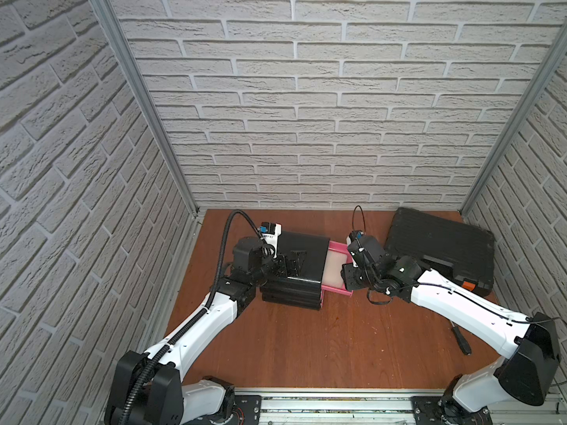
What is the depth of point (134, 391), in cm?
38.7
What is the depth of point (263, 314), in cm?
93.6
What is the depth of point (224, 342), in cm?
87.6
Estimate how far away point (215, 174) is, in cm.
114.5
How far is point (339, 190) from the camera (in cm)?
121.4
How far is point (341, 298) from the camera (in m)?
0.97
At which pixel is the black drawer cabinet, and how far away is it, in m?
(301, 288), 0.812 m
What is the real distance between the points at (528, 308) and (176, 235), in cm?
127.5
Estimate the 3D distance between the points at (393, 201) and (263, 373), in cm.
85.7
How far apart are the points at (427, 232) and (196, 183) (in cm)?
94.2
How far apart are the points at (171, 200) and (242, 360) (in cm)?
66.5
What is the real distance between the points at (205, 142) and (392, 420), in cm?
106.6
